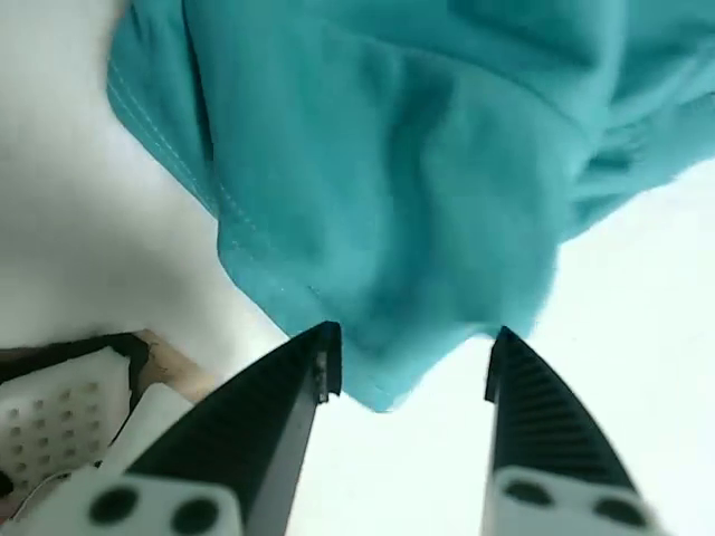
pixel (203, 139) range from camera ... 153 mm
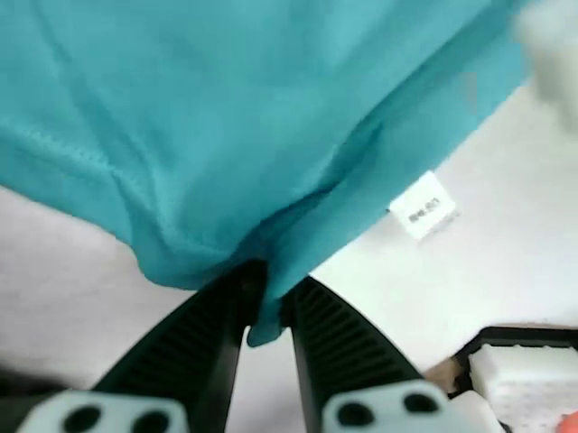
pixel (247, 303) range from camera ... 119 mm
